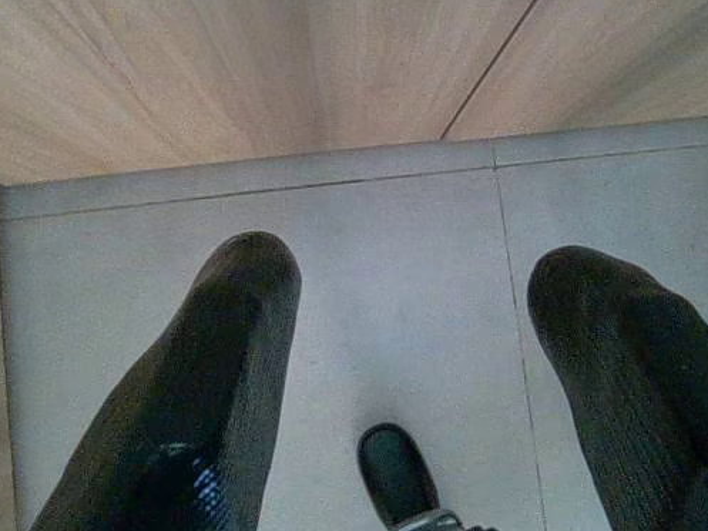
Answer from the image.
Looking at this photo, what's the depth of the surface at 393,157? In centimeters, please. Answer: 68.1 cm
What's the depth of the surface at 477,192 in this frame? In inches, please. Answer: 27.0 in
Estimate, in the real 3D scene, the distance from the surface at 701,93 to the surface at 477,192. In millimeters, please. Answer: 256 mm
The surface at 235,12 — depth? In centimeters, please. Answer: 29.6 cm
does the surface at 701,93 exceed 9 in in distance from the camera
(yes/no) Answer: Yes
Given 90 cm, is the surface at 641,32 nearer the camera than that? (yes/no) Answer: Yes
